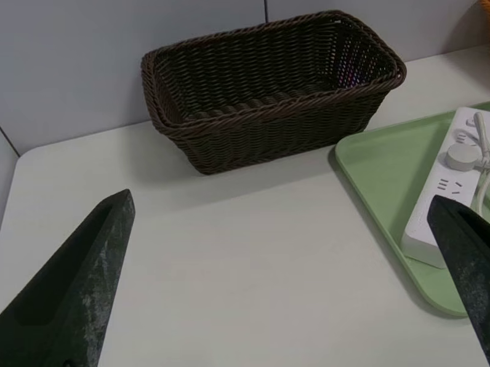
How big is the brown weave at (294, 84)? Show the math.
True span ≈ 29.2 cm
Edge pixels: (150, 118), (401, 60)
Span in the image = √((401 - 150)² + (118 - 60)²) = 258 px
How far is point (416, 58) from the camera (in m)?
0.652
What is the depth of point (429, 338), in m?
0.338
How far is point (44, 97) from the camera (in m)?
0.551
